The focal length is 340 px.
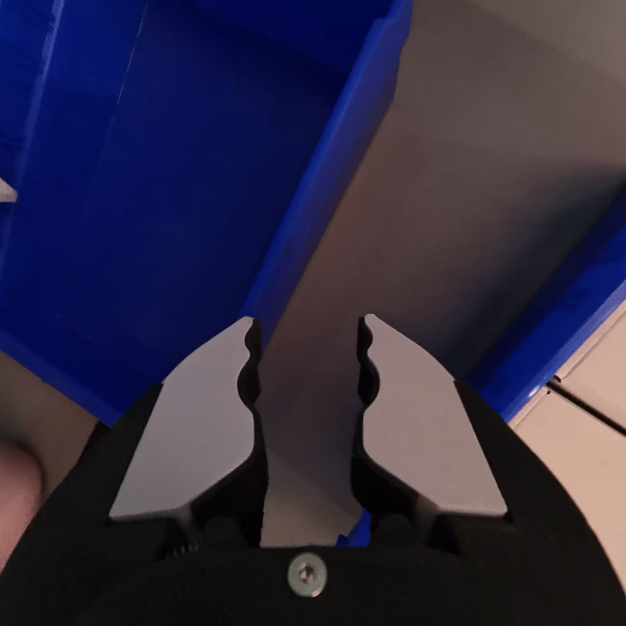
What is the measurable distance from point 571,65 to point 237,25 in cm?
20.1

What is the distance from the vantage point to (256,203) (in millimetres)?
242

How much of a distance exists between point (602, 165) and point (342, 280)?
0.514 ft

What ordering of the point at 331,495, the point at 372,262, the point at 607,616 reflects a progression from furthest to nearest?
the point at 331,495 → the point at 372,262 → the point at 607,616

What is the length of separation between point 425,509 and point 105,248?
0.982 ft

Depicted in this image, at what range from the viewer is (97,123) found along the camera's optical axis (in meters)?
0.258

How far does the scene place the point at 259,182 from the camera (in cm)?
24.0

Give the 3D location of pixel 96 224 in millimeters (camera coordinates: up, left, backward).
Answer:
(69, 174, -277)

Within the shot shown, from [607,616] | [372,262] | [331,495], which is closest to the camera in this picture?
[607,616]

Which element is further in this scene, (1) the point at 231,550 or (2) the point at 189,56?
(2) the point at 189,56

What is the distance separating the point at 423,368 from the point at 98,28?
11.66 inches

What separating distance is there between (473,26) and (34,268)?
1.105 feet

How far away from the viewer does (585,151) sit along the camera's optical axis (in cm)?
19.4

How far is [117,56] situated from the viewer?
25.0 centimetres

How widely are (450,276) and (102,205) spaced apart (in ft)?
0.880

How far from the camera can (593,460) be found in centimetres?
15.3

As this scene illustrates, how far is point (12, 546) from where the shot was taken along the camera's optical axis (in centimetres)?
29.2

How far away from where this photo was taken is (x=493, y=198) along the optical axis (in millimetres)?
208

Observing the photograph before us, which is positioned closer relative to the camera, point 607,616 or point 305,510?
point 607,616

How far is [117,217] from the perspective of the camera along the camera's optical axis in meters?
0.271

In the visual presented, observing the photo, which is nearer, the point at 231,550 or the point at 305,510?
the point at 231,550

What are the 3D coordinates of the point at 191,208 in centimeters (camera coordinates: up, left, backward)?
(7.5, 8.9, -25.5)

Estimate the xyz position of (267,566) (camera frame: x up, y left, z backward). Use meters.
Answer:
(-0.039, 0.007, -0.048)
